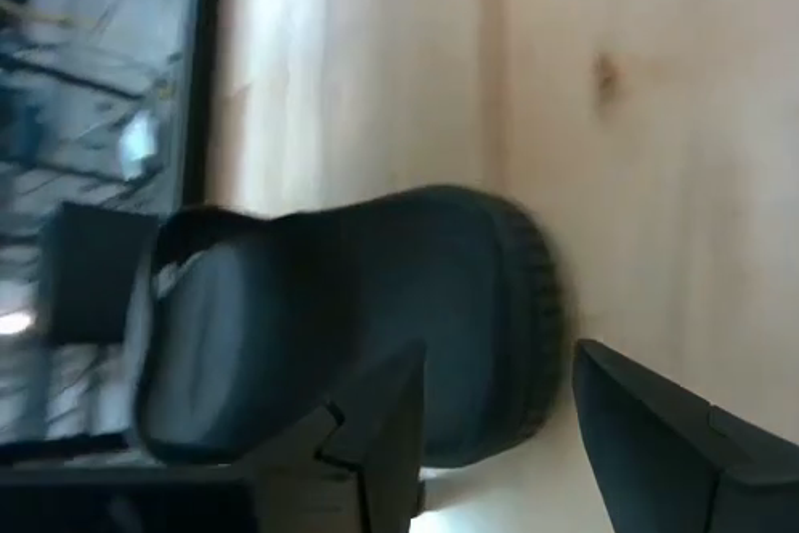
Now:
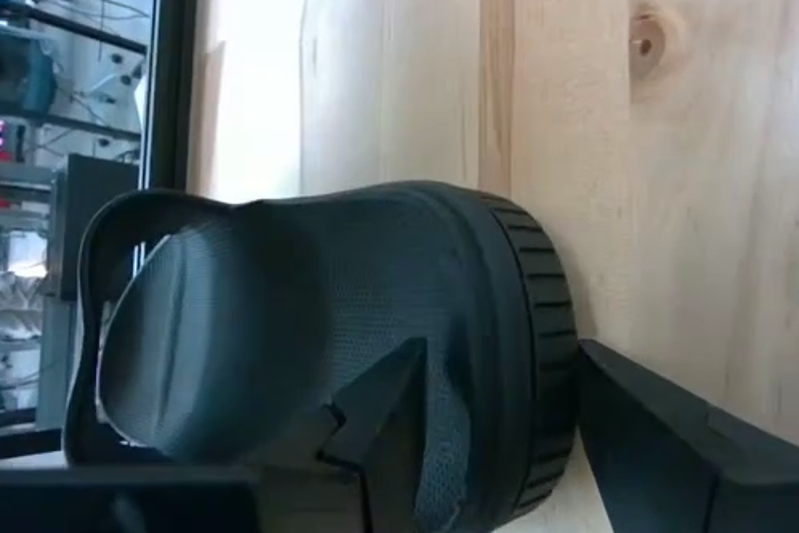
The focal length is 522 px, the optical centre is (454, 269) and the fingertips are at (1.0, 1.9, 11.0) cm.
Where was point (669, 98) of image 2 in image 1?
[625, 118]
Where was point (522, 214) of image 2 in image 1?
[522, 212]
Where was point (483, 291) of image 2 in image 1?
[500, 282]
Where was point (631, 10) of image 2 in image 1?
[594, 58]
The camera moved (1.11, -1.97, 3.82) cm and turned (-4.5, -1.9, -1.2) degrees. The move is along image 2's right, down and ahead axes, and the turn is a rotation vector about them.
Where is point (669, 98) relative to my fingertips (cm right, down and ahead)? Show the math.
Match in image 1: (625, 118)
Lens distortion: small
Without the rotation = (625, 118) rotated by (4.5, 1.9, 1.2) degrees = (653, 74)
Parallax in y = 74 − 98 = -24 px
Pixels from centre = 74 − 269 = -195 px
Depth = (focal length × move down − pixels from centre × move ahead) ÷ parallax = (522 × (-1.97) − (-195) × 3.82) ÷ (-24) = (-1028.34 − (-744.9)) ÷ (-24) = -283.44 ÷ (-24) = 11.8 cm
Right of the camera = (x − centre x) × depth ÷ focal length = (669 − 454) × 11.8 ÷ 522 = 4.9 cm
Down from the camera = (y − centre y) × depth ÷ focal length = (98 − 269) × 11.8 ÷ 522 = -3.9 cm
Offset = (right, down, depth) − fingertips = (4.9, -3.9, 11.8) − (1.0, 1.9, 11.0) = (3.9, -5.8, 0.8) cm
Between the fingers? no
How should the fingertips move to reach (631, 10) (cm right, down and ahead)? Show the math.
Match in image 1: (594, 58)
Lens distortion: small
Without the rotation = (594, 58) rotated by (4.5, 1.9, 1.2) degrees = (623, 10)
Parallax in x = 623 − 631 = -8 px, too small to triangulate
Estimated depth ≈ 12.2 cm
Right of the camera = (x − centre x) × depth ÷ focal length = (631 − 454) × 12.2 ÷ 522 = 4.1 cm
Down from the camera = (y − centre y) × depth ÷ focal length = (10 − 269) × 12.2 ÷ 522 = -6.1 cm
Offset = (right, down, depth) − fingertips = (4.1, -6.1, 12.2) − (1.0, 1.9, 11.0) = (3.1, -8.0, 1.2) cm
Between the fingers? no
